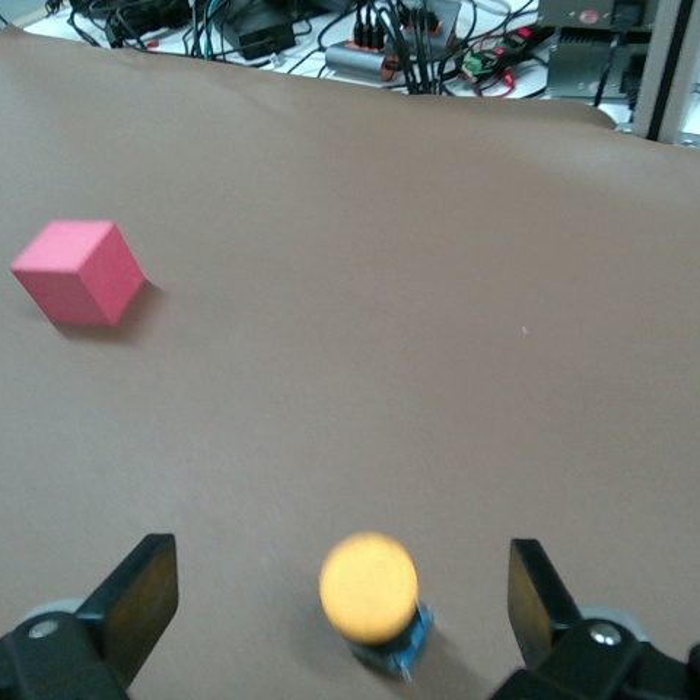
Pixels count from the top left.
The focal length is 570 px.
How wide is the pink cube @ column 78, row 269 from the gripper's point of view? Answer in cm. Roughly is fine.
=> 8
